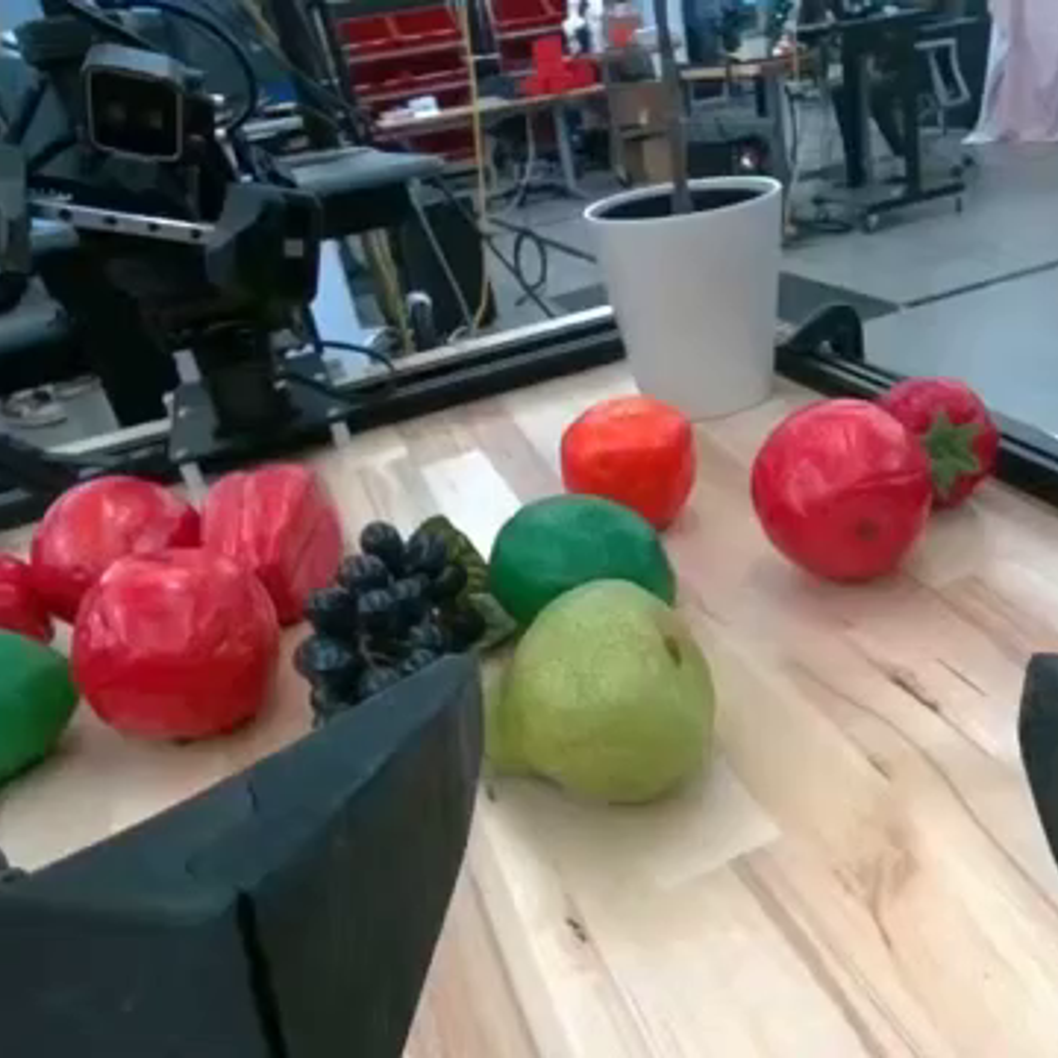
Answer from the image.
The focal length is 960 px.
Input: Should someone behind the camera, looking the same way, grab the red pepper-like fruit at column 841, row 468 with their right or left hand to avoid reaching across their body?
Output: right
Input: If the red strawberry-like fruit at column 938, row 409 is handed over to where the big red fruit at column 116, row 515 sits, which way does it travel in the image, right or left?
Output: left
Input: If you had to point to where the red strawberry-like fruit at column 938, row 409 is, would you point left or right of centre?
Output: right
